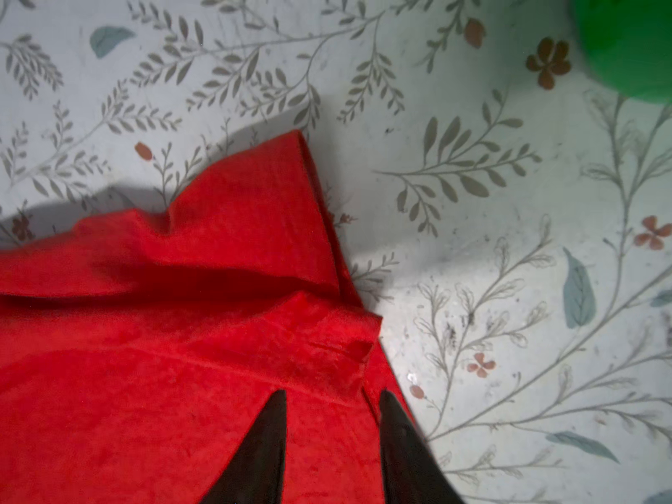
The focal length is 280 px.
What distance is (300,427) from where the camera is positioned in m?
0.153

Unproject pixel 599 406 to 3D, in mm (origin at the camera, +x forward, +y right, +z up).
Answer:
(135, 124, -68)

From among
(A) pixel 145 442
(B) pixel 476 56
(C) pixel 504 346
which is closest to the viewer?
(B) pixel 476 56

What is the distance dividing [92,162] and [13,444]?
0.180m

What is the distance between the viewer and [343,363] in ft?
0.446

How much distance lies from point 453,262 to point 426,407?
7.1cm

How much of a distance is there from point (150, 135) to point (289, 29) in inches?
3.13

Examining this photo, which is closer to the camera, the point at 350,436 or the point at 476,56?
the point at 476,56

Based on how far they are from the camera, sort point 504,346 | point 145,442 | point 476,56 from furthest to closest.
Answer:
point 145,442, point 504,346, point 476,56

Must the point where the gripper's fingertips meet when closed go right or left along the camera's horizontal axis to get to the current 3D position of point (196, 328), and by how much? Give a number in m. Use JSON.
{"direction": "left", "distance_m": 0.063}

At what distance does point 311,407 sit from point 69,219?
6.19 inches

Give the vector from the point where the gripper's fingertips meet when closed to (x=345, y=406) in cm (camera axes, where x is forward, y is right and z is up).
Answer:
(5.1, 0.6, -2.5)

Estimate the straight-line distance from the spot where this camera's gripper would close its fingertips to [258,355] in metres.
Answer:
0.058

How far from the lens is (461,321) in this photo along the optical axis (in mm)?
135

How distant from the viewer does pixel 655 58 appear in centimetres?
8.8

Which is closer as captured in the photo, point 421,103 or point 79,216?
point 421,103

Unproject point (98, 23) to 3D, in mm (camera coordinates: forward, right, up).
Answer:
(127, -109, 99)

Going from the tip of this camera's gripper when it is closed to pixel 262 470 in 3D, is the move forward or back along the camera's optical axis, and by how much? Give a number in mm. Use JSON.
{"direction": "back", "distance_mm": 30}

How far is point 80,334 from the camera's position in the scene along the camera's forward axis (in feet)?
0.444

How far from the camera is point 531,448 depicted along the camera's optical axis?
143 mm

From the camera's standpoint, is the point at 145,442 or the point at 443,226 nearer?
the point at 443,226

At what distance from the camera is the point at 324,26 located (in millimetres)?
117

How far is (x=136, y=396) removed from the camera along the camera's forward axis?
0.161 m

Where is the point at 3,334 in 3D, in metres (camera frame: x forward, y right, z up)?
(0.139, -0.164, -0.038)

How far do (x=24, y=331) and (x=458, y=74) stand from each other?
0.230m

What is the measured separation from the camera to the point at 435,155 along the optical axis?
0.122m

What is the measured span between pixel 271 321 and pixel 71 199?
0.122 m
